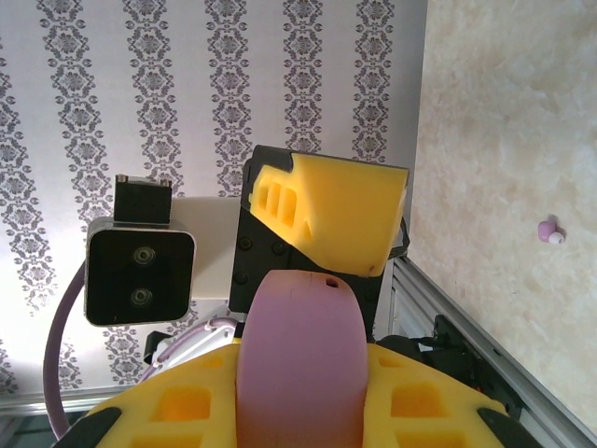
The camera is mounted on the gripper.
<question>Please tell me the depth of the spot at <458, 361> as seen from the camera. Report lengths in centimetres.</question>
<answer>50.3 cm.</answer>
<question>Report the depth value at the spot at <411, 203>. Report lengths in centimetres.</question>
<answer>71.0 cm.</answer>
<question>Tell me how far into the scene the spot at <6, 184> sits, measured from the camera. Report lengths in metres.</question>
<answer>0.678 m.</answer>
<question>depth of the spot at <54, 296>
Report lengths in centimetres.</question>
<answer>75.6 cm.</answer>
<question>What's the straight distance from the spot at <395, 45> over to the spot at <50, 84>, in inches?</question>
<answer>24.6 in.</answer>
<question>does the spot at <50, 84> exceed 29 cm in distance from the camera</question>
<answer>Yep.</answer>
